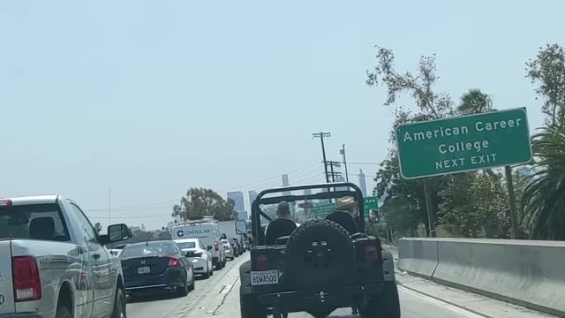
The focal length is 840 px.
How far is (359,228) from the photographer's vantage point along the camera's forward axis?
1320cm

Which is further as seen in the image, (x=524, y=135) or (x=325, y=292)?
(x=524, y=135)

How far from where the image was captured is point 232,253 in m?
53.1

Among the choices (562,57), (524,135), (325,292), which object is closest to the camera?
(325,292)

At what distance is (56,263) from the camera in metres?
7.84

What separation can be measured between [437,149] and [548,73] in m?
20.8

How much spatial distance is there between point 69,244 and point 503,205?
29.6 meters

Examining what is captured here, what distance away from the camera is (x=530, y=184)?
95.3 ft

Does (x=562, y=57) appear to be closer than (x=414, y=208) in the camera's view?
Yes

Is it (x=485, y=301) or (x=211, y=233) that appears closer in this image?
(x=485, y=301)

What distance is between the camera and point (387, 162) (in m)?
53.3

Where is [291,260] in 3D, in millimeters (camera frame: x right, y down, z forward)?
(119, 1303, 10836)

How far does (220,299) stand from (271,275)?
8967 mm

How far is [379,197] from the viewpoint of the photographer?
183ft

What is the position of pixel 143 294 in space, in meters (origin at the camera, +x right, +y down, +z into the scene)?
(-3.69, 3.60, 22.31)

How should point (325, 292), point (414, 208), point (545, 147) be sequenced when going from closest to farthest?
1. point (325, 292)
2. point (545, 147)
3. point (414, 208)

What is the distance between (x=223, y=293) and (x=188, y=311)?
4.33 m

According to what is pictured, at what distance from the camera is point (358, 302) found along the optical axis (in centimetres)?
1106

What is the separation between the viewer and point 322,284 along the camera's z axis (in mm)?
10766

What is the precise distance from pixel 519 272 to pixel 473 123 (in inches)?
359

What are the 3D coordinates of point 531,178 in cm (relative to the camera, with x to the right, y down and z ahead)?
(901, 72, 3050)

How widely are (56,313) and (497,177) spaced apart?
3417 cm

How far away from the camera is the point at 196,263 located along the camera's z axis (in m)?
29.2
